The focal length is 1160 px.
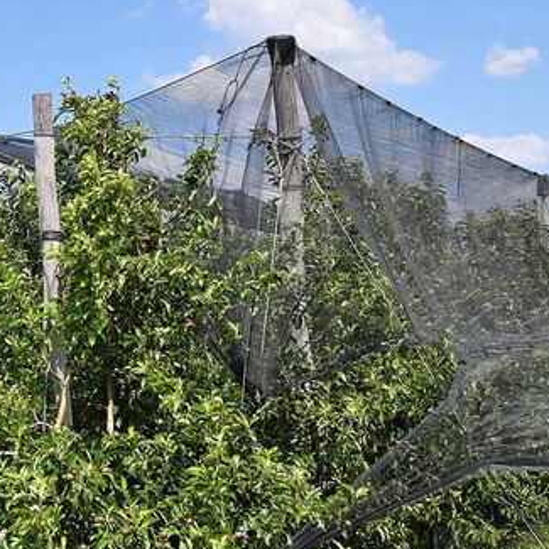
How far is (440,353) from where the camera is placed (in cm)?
739

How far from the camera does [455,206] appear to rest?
7.68 m

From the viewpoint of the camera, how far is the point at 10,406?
5184 millimetres

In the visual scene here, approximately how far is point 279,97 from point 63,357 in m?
2.19

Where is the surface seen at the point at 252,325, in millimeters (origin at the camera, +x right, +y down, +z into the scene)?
(-127, 287, 6645)

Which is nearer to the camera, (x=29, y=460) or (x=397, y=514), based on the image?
(x=29, y=460)

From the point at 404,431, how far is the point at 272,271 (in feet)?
6.39

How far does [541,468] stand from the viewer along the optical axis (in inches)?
324

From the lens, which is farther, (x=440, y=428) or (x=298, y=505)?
(x=440, y=428)

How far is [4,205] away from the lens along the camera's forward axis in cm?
1036

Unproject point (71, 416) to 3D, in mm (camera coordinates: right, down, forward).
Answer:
(-987, 690, 5647)

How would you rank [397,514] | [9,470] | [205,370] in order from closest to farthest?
1. [9,470]
2. [205,370]
3. [397,514]

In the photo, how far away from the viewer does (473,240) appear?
25.9 ft

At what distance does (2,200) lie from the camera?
1052 cm

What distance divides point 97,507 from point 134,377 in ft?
2.68

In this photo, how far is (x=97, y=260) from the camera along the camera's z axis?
17.4 ft

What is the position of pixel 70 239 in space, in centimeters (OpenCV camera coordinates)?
(-95, -16, 535)

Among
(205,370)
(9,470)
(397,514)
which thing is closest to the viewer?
(9,470)

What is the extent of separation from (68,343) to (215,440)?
0.84 metres

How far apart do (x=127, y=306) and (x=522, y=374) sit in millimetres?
3502

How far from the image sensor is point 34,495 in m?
4.88

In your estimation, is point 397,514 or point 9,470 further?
point 397,514

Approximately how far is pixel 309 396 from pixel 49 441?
6.68 feet
